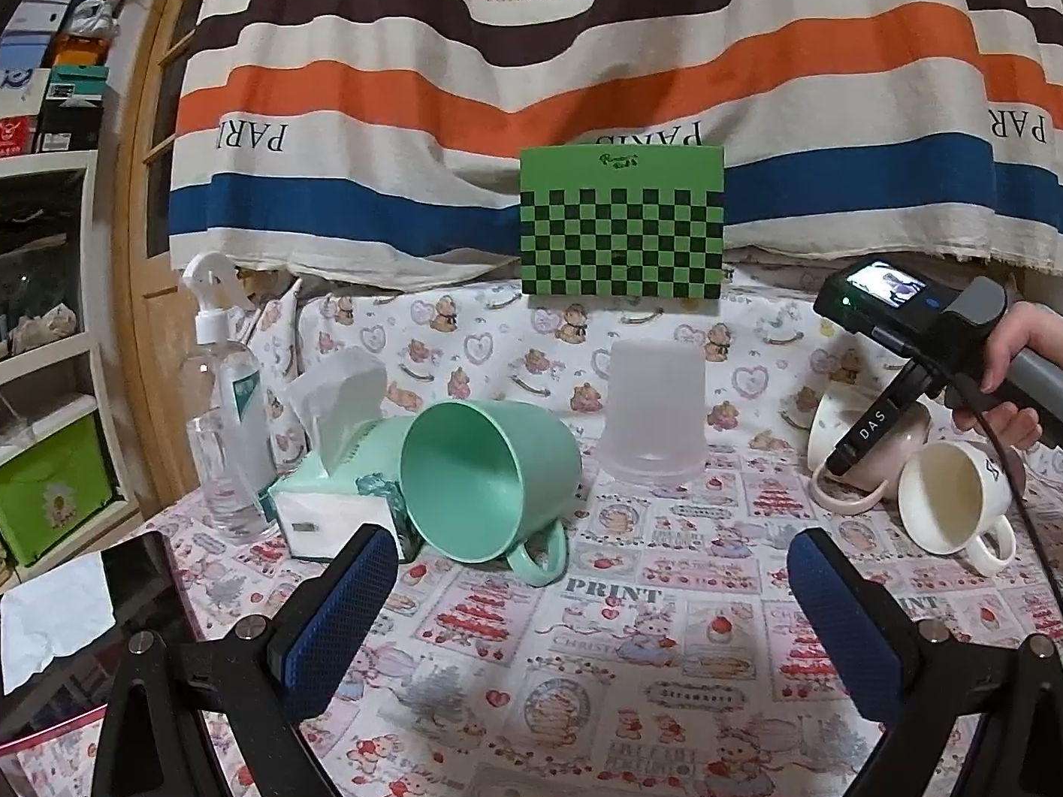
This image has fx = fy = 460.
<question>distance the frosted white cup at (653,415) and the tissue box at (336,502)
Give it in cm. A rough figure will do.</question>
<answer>24 cm</answer>
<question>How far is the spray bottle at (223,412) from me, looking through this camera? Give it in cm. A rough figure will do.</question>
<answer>24 cm</answer>
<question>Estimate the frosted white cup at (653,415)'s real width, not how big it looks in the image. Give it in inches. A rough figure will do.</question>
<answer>4 in</answer>
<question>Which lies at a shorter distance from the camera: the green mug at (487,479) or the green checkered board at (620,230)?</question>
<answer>The green mug</answer>
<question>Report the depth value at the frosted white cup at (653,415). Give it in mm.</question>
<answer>370 mm</answer>
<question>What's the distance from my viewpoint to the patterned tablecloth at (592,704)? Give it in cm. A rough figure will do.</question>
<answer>17 cm</answer>
